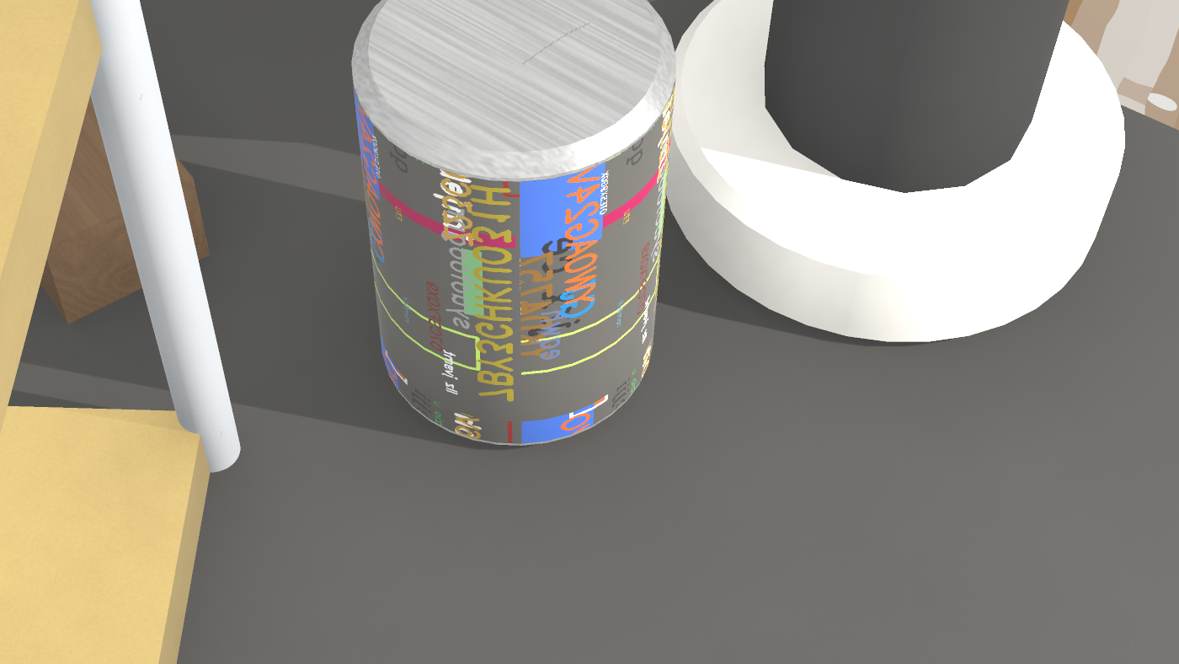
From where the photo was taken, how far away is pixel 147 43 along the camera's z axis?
358mm

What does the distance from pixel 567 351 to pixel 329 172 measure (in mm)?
127

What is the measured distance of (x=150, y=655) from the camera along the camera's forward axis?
41.5cm

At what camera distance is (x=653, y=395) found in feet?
1.592

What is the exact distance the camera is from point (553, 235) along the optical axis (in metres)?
0.406

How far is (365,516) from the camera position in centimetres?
46.0

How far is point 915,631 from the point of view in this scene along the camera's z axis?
44.3 centimetres

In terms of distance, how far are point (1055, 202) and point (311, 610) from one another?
0.223 metres

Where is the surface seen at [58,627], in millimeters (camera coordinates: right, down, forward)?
(-123, 69, 419)

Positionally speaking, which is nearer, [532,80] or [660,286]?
[532,80]

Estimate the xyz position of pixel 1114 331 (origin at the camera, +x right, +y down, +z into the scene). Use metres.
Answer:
(0.146, 0.000, 0.503)

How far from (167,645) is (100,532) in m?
0.034

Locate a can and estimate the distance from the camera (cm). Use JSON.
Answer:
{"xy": [515, 205], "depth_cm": 39.6}

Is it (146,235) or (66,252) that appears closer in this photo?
(146,235)

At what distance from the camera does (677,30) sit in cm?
57.4

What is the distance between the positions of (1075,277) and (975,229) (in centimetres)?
5.3

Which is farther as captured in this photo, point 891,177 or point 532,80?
point 891,177

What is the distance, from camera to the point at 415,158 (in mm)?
393
